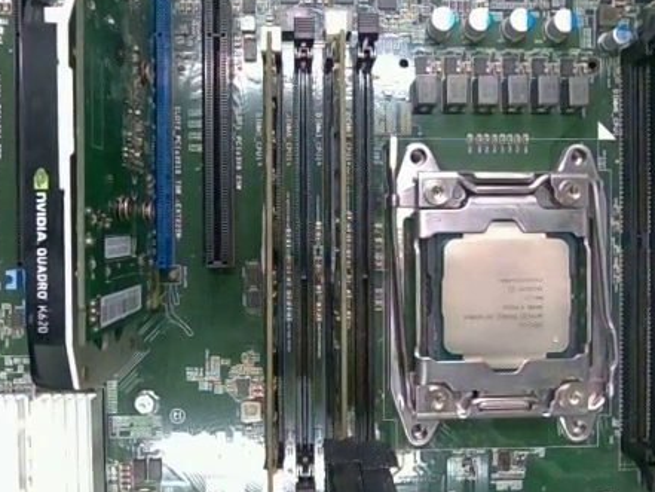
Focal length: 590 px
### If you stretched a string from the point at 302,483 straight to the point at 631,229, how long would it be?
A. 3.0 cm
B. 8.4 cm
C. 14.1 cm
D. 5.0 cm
C

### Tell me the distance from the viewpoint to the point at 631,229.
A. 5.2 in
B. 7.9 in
B

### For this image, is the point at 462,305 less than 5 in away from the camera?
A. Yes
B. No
B

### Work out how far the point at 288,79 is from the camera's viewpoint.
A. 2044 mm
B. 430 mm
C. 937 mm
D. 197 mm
D

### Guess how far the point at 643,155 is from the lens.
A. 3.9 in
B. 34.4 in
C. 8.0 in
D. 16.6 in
C

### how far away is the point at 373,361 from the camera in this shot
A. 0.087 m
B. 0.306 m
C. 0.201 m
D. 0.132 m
C

